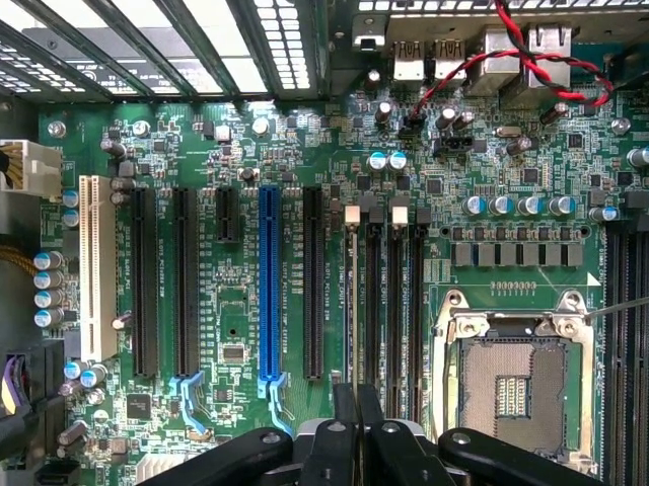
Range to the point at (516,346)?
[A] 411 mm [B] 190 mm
B

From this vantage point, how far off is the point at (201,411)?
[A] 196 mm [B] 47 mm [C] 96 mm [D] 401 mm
A

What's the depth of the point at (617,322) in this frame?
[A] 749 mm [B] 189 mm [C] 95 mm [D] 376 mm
B

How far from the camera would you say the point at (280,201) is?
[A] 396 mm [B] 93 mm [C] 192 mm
C

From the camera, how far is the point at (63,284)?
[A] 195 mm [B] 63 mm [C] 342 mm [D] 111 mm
A

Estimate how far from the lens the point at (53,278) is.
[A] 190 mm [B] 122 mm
A

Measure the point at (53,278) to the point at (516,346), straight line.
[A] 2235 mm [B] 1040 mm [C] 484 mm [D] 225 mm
D

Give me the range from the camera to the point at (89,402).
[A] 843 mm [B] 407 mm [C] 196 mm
C

